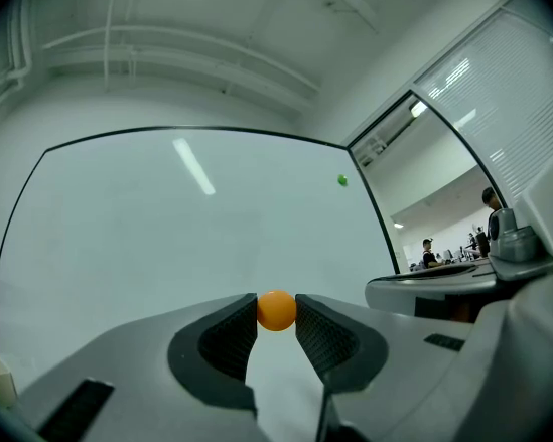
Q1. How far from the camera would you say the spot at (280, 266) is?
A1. 0.25 metres

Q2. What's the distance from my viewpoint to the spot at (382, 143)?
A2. 2.41 metres

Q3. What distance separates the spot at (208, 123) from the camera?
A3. 1.21 metres

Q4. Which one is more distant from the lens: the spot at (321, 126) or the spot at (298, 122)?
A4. The spot at (298, 122)

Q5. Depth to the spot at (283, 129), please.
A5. 1.87 metres

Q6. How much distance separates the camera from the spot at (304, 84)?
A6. 1.62 metres

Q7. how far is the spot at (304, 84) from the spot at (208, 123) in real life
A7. 1.44 metres

